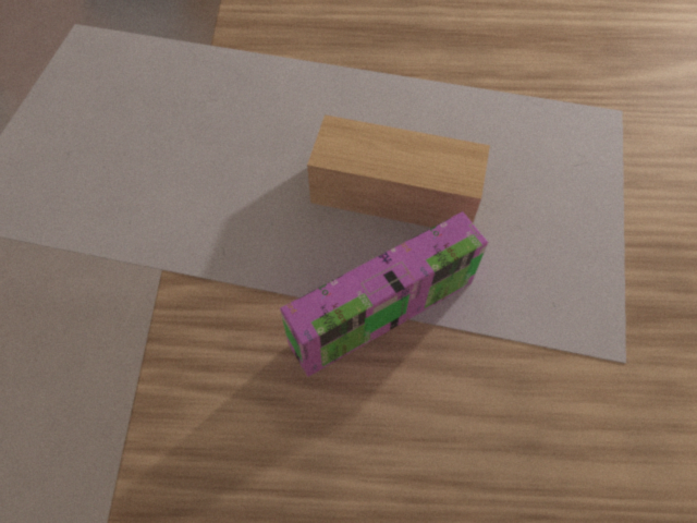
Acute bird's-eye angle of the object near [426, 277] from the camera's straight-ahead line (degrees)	59°
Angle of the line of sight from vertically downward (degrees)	29°
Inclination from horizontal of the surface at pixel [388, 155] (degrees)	0°
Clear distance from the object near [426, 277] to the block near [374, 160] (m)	0.023 meters
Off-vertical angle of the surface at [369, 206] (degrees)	0°
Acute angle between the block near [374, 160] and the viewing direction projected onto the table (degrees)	77°
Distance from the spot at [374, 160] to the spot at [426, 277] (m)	0.111 meters
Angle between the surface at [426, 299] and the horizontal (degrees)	90°
